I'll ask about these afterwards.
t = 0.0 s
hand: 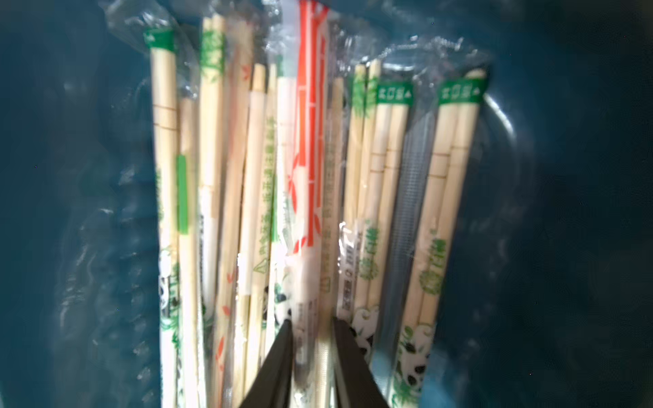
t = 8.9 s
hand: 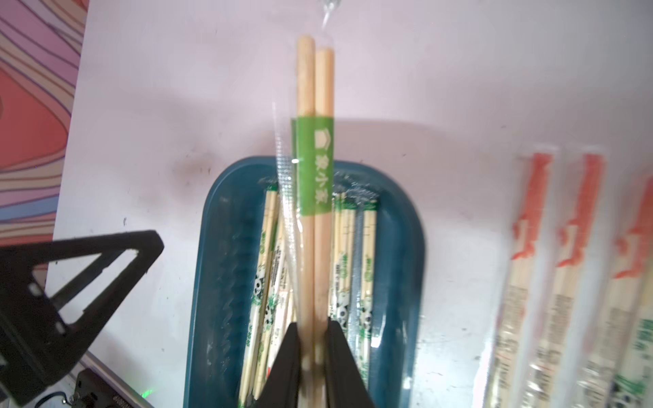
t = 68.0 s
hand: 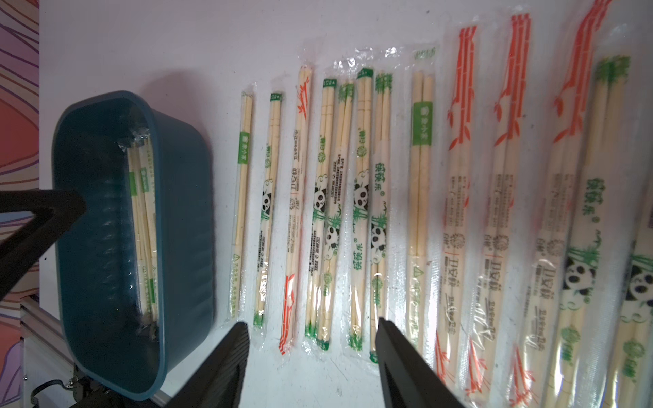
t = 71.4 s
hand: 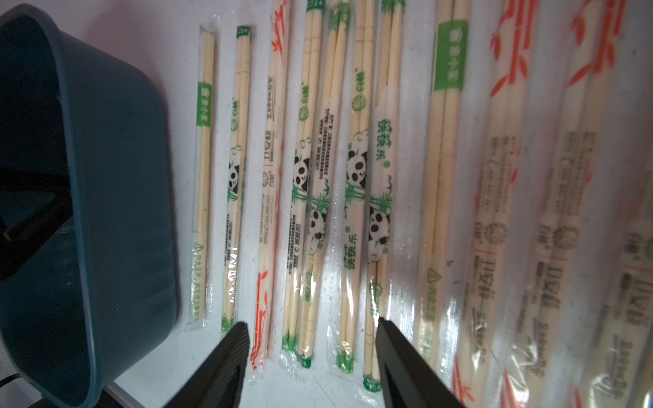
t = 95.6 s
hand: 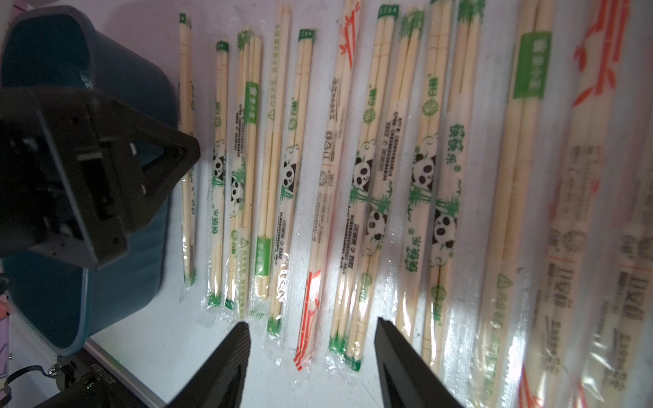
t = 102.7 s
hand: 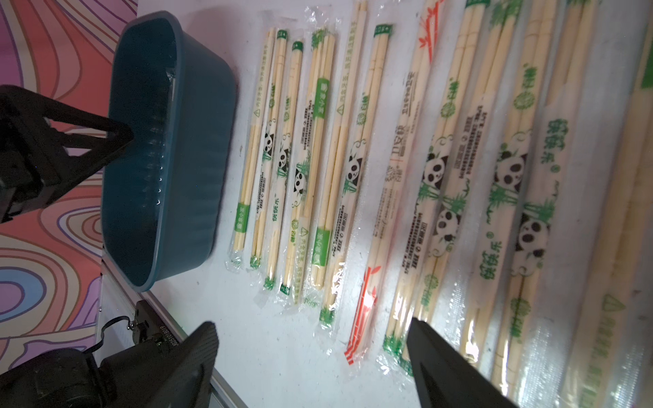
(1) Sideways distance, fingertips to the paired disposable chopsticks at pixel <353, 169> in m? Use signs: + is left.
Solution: -0.024
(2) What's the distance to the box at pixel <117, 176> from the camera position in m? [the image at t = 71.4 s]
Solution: 0.144
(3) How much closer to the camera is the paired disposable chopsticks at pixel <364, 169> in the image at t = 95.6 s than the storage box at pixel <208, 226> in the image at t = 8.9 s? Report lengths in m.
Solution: 0.049
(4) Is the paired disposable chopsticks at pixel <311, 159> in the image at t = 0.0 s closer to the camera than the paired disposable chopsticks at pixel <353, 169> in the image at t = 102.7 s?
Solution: Yes.
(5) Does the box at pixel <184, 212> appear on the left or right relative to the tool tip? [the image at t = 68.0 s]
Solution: left
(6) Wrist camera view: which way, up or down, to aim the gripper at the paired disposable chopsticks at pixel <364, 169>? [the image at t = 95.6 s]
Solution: up
